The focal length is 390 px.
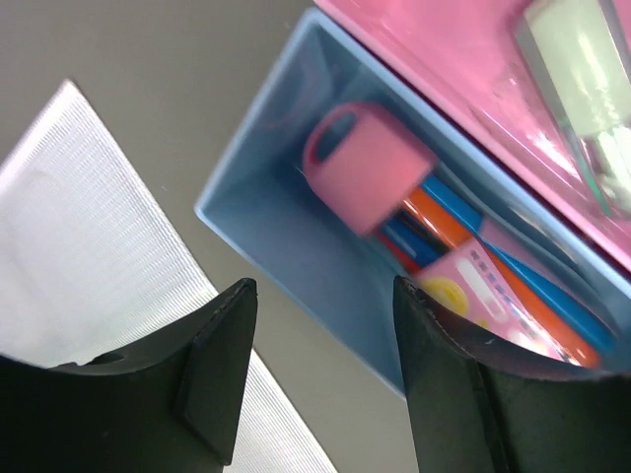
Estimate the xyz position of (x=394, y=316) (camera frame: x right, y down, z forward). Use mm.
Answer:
(27, 29, 141)

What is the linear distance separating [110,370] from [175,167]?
0.550 feet

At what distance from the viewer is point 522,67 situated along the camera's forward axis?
0.461 ft

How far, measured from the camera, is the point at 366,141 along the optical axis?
0.427 ft

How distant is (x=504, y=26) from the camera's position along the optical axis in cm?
13.8

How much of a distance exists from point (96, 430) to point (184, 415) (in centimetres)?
2.5

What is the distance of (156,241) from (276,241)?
12.7cm

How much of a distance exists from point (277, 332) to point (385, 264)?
0.089m

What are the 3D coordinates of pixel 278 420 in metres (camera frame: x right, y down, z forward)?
(-0.028, 0.121, 0.252)

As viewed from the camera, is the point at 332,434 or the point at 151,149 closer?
the point at 151,149

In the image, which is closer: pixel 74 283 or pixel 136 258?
pixel 136 258

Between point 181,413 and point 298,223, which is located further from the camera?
point 298,223

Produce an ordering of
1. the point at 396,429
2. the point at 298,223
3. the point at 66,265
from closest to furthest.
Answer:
the point at 298,223 → the point at 396,429 → the point at 66,265

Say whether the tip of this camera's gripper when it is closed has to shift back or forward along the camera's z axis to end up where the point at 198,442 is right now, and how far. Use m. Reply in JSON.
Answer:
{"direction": "back", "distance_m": 0.065}

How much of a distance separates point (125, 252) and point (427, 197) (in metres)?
0.196

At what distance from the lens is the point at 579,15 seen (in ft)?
0.394

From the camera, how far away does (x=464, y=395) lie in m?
0.071

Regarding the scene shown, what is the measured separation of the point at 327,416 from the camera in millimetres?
236

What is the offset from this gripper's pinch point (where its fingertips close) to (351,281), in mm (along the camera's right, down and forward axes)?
(11, -2, 2)

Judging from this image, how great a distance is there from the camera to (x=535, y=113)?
14.4 cm

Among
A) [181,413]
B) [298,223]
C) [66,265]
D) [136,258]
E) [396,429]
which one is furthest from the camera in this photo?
[66,265]

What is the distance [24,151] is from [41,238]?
0.202 feet

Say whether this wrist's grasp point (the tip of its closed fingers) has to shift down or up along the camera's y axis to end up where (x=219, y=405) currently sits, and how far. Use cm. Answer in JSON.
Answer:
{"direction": "down", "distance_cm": 2.5}

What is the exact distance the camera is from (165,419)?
0.221 ft

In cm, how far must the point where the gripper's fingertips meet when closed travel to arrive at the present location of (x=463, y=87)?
9.5

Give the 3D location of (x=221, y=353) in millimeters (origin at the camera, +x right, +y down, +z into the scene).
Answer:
(-26, 31, 102)

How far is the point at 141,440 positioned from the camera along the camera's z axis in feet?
0.205
